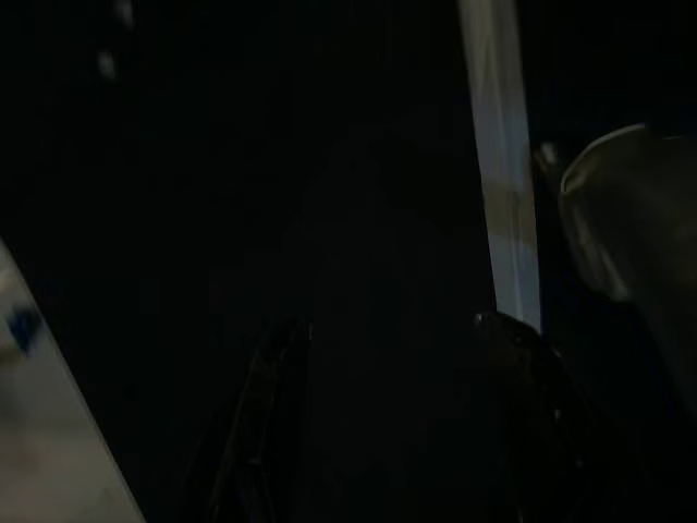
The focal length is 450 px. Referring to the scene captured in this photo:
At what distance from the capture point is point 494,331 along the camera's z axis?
96 millimetres

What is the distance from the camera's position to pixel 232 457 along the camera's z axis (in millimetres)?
66

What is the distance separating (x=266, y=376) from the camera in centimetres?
8.0

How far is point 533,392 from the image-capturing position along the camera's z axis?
0.257 feet

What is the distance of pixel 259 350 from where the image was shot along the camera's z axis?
87 mm
